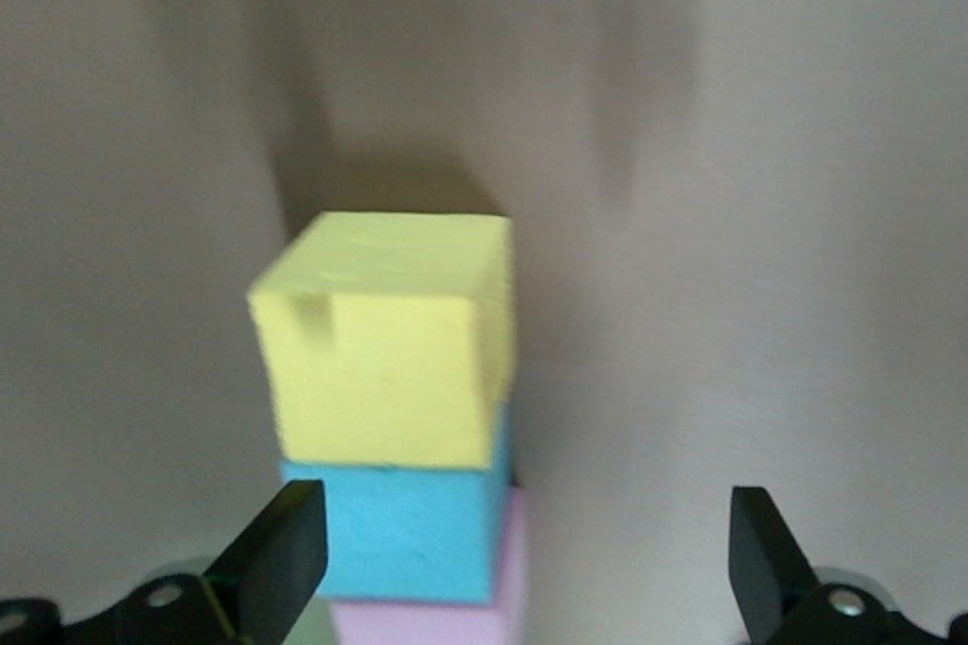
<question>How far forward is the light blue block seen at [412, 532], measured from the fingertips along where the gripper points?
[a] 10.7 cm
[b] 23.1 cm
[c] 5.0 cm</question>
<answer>c</answer>
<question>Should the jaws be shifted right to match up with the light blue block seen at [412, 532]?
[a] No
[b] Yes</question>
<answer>a</answer>
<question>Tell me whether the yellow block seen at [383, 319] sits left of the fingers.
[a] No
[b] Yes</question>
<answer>b</answer>
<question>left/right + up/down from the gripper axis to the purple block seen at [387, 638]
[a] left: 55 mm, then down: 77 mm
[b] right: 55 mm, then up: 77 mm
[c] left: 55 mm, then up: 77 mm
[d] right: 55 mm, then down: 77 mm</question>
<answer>a</answer>
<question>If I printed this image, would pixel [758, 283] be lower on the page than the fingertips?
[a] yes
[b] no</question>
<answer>b</answer>
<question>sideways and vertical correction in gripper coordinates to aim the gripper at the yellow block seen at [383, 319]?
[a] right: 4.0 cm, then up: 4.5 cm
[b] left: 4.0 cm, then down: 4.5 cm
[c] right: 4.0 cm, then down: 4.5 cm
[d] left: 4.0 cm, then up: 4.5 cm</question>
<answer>d</answer>
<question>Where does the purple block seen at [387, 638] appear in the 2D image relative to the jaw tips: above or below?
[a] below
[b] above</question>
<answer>a</answer>
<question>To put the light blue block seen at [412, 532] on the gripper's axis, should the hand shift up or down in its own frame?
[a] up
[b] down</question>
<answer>b</answer>
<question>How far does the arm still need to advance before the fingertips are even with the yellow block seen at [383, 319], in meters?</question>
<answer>0.022 m</answer>
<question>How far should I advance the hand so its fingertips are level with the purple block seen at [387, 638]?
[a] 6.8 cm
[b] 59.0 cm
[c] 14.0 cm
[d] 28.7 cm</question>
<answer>a</answer>
